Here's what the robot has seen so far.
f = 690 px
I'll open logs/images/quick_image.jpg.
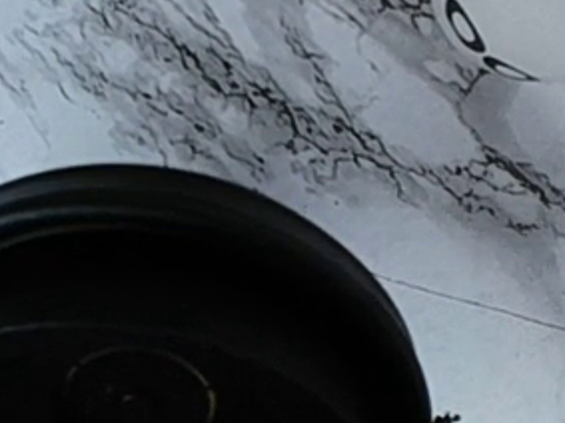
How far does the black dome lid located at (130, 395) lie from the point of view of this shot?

Approx. 8.0 centimetres

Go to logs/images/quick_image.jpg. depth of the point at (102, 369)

Approx. 7.7 centimetres

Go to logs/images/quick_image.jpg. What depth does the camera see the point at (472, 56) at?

Approx. 21.7 centimetres

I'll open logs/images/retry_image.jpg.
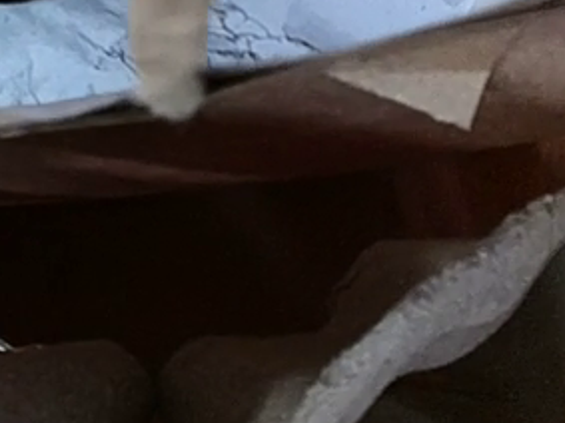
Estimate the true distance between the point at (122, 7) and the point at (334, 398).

Approx. 32.8 centimetres

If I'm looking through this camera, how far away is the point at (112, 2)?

Approx. 35.4 centimetres

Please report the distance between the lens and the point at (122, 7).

Approx. 35.5 centimetres

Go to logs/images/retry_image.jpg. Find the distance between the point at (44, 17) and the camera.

Approx. 35.0 centimetres

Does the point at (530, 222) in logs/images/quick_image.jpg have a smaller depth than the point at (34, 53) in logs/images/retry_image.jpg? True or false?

True

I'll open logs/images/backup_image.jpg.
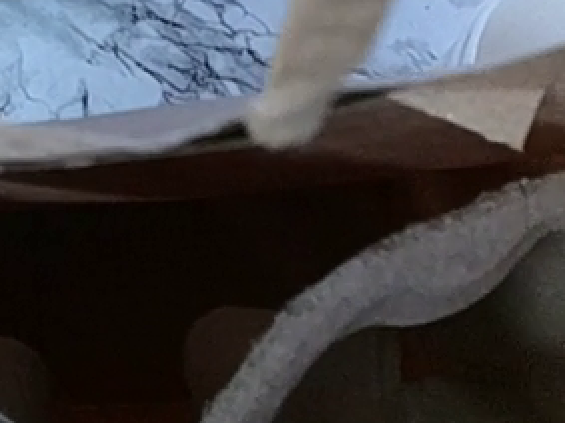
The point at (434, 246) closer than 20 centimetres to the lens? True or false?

True

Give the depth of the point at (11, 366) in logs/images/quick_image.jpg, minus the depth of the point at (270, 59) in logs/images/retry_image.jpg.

-28.7 centimetres

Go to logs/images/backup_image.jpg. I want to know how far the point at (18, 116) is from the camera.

Approx. 33.5 centimetres

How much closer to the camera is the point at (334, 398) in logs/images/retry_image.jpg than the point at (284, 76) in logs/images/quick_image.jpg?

15.1 centimetres

